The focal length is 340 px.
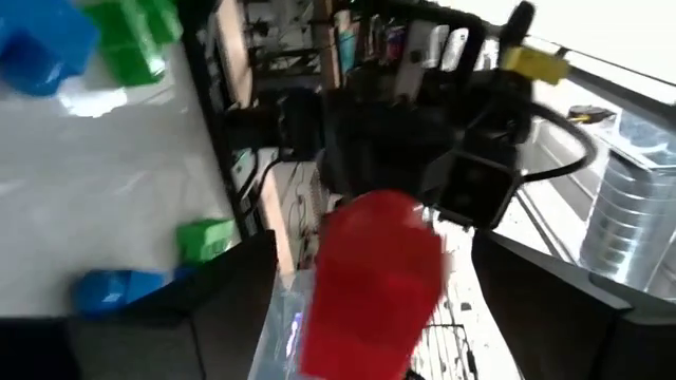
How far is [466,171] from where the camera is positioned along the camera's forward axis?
0.685 feet

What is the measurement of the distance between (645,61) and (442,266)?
2754 mm

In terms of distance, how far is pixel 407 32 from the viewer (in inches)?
6.58

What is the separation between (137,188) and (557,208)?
342.4 cm

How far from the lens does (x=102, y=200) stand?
0.262 metres

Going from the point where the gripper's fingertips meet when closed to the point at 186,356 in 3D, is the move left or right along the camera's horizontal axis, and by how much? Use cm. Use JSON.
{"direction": "left", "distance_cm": 3.7}

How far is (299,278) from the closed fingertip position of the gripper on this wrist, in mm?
349

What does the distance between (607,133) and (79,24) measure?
263.5cm

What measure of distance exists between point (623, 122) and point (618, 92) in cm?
18.6

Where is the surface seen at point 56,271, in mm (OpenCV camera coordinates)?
(-185, 54, 222)

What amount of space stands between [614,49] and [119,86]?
289.5cm

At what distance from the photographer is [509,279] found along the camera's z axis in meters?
0.085

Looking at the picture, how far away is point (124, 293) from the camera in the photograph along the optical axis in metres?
0.238

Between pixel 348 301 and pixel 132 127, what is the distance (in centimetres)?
28.4

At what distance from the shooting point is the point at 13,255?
0.197m

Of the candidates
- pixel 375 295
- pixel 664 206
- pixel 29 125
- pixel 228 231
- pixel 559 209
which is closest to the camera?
pixel 375 295

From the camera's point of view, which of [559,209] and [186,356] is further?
[559,209]

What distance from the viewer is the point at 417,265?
9.3 centimetres

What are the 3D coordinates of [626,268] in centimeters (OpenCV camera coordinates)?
(194.7, 53.0, 227.6)

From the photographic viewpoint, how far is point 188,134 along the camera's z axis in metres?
0.383

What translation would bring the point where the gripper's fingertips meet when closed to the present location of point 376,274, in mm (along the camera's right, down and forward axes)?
(0, 5, -16)

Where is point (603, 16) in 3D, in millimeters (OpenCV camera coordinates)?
(1803, -1179, 2292)

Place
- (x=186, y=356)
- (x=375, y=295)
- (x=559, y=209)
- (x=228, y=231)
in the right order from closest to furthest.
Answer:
1. (x=186, y=356)
2. (x=375, y=295)
3. (x=228, y=231)
4. (x=559, y=209)

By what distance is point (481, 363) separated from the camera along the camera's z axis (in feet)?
10.836

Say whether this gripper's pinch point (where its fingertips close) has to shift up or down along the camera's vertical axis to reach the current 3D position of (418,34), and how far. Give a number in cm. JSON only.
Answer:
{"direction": "up", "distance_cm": 9.6}

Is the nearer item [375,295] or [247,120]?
[375,295]

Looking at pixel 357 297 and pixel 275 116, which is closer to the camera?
pixel 357 297
